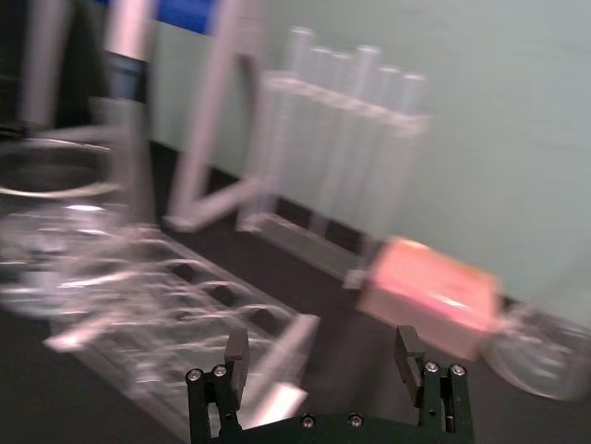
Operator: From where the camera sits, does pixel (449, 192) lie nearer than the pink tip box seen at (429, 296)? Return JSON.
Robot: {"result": false}
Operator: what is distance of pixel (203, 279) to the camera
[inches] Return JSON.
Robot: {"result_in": 14.8}
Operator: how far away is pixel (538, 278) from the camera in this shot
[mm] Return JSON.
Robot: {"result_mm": 713}
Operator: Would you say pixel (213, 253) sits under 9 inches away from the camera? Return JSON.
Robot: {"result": false}
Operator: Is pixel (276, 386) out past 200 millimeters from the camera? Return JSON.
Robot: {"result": true}
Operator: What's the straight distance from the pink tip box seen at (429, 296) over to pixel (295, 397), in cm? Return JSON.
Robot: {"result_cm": 16.1}
